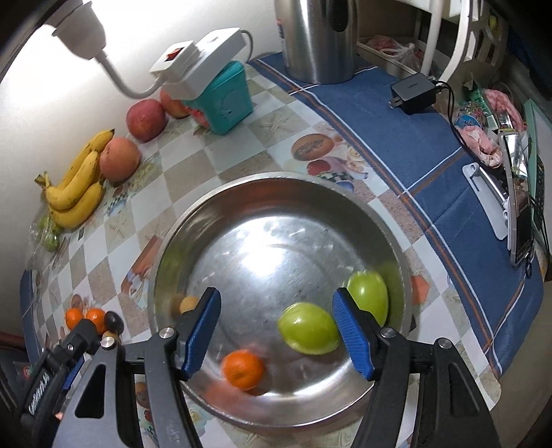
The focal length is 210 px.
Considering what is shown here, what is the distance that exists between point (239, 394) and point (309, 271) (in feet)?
0.452

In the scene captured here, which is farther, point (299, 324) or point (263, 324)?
point (263, 324)

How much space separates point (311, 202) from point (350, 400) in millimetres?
180

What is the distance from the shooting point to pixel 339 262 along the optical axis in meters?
0.188

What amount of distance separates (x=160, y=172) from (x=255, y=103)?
0.174 meters

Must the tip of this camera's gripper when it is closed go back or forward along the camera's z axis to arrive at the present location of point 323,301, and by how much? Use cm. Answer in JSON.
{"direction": "forward", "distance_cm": 5.1}

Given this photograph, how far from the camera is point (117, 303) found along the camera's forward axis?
0.213 metres

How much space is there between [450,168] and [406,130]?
0.263ft

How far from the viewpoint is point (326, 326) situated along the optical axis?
0.145m

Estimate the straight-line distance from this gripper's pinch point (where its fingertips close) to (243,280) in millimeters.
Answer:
76

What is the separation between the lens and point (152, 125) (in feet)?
0.884

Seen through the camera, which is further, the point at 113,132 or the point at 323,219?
the point at 113,132

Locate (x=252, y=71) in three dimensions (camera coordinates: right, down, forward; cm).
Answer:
(-4.2, -31.6, 31.2)

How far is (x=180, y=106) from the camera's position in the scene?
0.269 m

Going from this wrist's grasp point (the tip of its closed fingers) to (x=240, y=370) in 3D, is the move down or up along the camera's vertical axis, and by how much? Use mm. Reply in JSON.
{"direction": "down", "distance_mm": 73}

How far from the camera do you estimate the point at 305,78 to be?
0.273 meters

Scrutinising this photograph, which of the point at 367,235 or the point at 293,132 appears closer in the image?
the point at 367,235

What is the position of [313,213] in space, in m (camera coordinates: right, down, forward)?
(0.037, -0.022, 0.199)

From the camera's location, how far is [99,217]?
0.864ft

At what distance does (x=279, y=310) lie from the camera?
185mm

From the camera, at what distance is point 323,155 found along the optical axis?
0.735ft

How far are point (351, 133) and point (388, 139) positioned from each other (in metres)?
0.050

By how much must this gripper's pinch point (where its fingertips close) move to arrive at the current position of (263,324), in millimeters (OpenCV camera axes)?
(-11, 44, 54)

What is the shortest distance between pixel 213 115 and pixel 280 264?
198 millimetres

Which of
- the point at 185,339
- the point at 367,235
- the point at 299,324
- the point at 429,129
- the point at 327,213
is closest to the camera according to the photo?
the point at 185,339

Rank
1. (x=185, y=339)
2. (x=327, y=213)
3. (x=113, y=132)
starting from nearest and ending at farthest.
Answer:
(x=185, y=339), (x=327, y=213), (x=113, y=132)

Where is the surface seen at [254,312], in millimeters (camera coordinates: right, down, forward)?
(-19, 70, 188)
